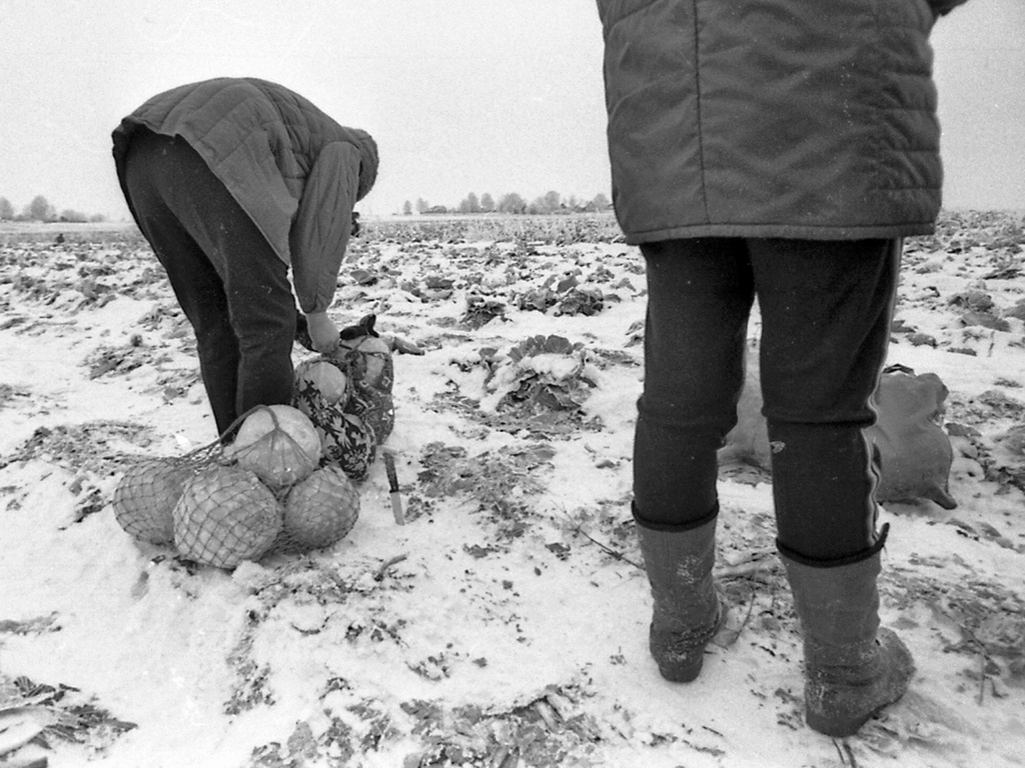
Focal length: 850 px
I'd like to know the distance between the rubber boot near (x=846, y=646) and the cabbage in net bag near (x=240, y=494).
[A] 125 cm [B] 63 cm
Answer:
[A]
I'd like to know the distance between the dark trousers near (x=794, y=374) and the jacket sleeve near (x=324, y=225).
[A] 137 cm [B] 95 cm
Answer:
[A]
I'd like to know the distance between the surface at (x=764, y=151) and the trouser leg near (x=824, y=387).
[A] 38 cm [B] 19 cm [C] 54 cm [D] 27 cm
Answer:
[A]
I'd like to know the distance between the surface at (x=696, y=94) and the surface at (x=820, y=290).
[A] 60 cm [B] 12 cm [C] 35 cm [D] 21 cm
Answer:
[C]
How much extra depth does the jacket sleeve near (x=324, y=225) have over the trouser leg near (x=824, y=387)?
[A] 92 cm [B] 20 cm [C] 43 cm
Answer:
[A]
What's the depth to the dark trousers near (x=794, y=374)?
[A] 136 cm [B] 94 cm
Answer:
[A]
